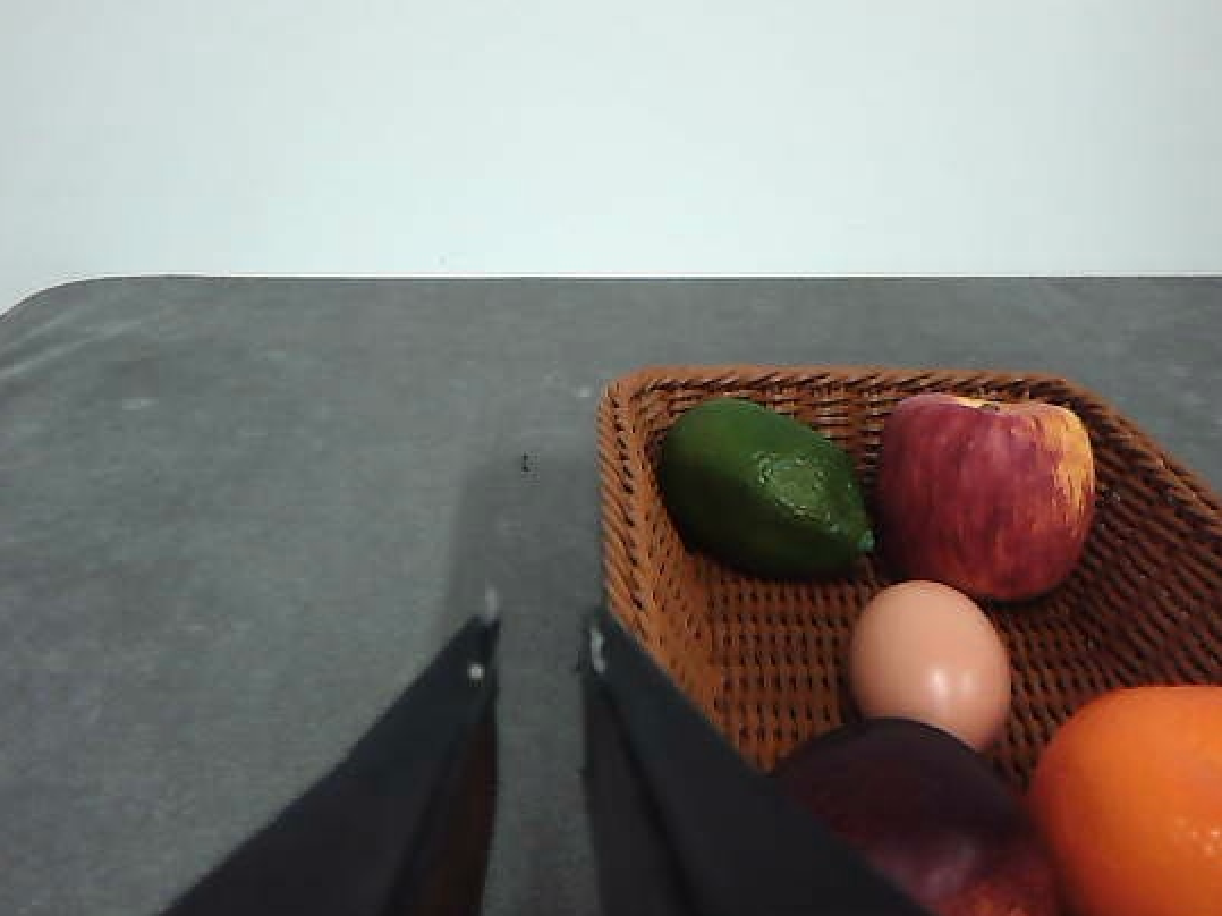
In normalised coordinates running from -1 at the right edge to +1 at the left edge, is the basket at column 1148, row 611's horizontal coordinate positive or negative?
Negative
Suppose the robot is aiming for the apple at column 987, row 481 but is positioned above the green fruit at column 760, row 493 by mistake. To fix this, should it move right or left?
Right
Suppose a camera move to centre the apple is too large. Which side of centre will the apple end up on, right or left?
Left
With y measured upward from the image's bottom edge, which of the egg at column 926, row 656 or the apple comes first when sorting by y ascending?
The egg
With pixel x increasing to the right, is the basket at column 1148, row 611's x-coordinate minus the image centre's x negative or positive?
Positive
